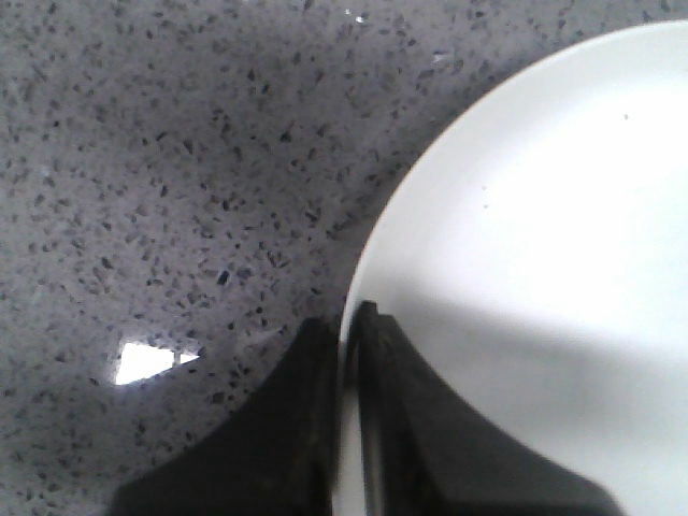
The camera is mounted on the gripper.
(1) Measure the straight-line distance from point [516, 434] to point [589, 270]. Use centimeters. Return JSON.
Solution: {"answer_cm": 4.6}
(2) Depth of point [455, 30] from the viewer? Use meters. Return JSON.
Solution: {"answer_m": 0.137}
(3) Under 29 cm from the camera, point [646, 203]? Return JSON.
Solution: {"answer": true}
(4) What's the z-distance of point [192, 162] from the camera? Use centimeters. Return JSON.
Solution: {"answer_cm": 13.0}
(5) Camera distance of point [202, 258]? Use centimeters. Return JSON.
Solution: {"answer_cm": 12.9}
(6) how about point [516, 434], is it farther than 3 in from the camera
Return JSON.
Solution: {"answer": true}
